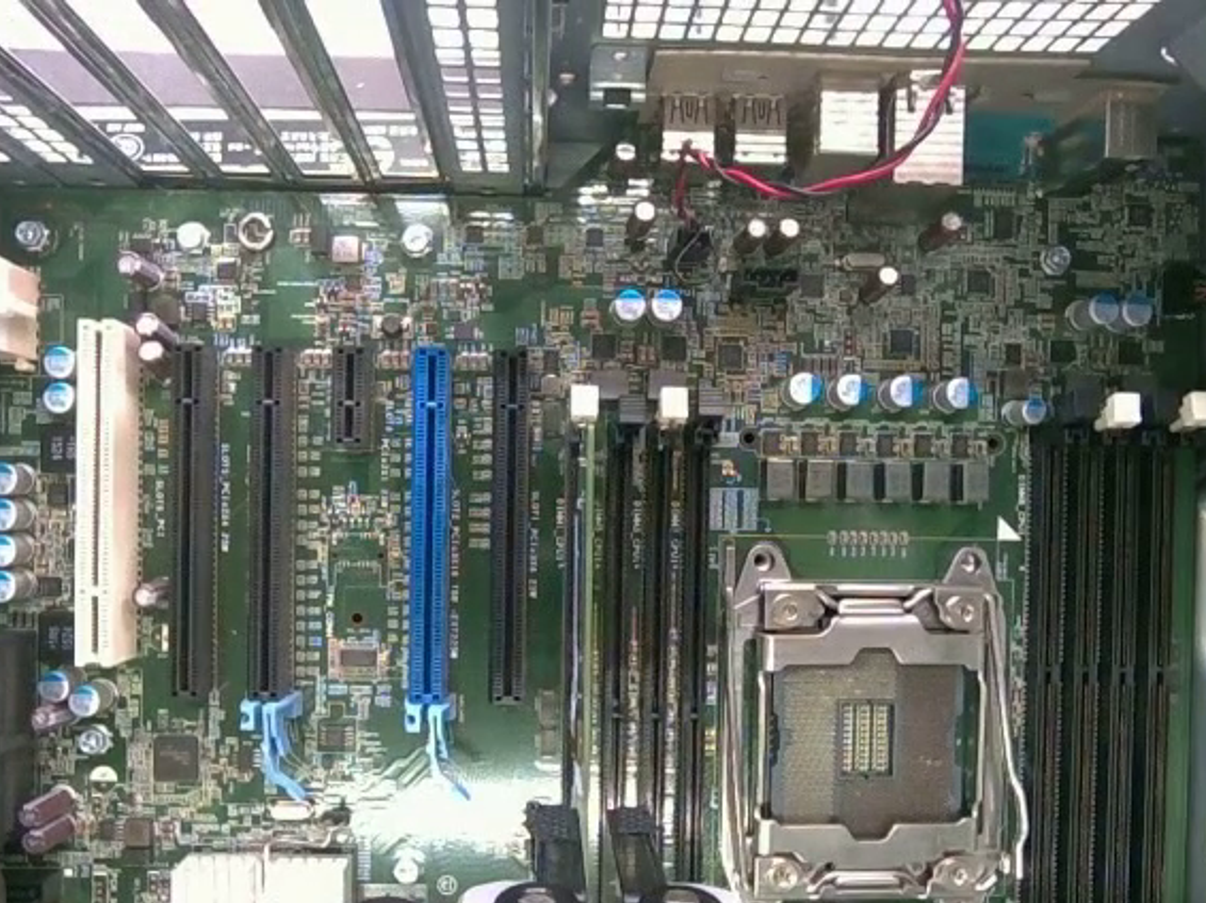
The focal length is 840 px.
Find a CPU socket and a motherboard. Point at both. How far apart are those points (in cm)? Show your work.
CPU socket: at (872, 782), depth ≈ 22.4 cm
Motherboard: at (435, 512), depth ≈ 21.7 cm
Offset in the image plane ≈ 13.7 cm
Depth offset = 22.4 - 21.7 = 0.7 cm
Total distance = √(offset in the image plane² + depth offset²) = √(13.7² + 0.7²) = 13.7 cm
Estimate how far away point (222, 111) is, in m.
0.182
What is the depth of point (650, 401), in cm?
22.0
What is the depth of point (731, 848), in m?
0.225
